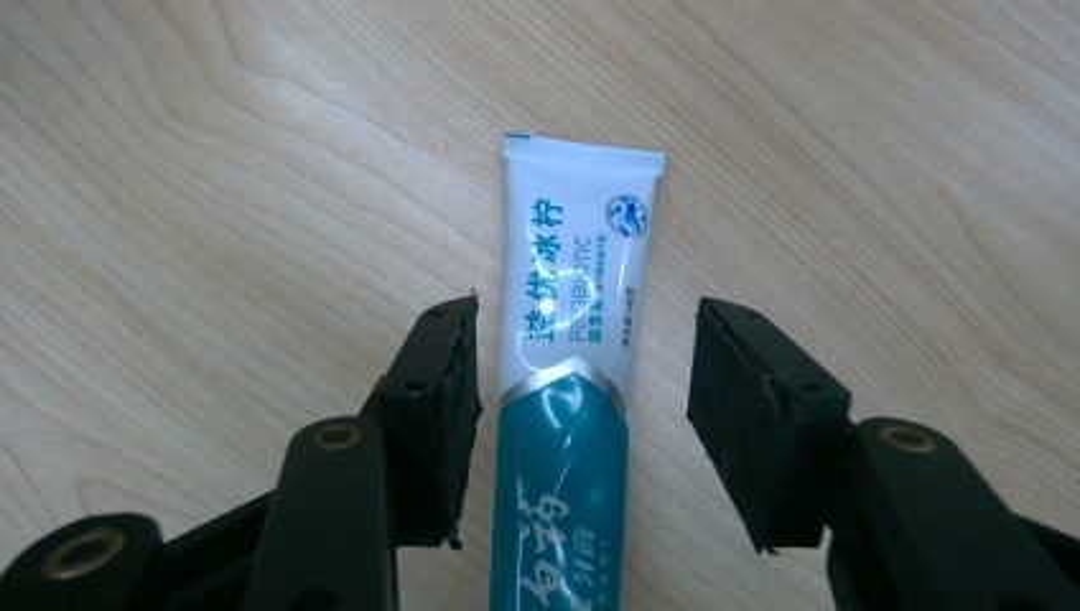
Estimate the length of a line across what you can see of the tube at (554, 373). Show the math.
Real span ≈ 3.5 cm
Opposite edges: (499, 371), (631, 376)
Span in the image = sqrt((631 - 499)^2 + (376 - 371)^2) = 132 px
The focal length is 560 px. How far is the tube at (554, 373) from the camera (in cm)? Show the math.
Depth = focal length * real span / span in the image = 560 * 3.5 / 132 = 14.8 cm
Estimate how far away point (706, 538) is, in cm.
15.3
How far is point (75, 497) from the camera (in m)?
0.15
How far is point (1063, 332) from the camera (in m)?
0.16
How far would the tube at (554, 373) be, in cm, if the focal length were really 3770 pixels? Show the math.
Depth = focal length * real span / span in the image = 3770 * 3.5 / 132 = 100.0 cm
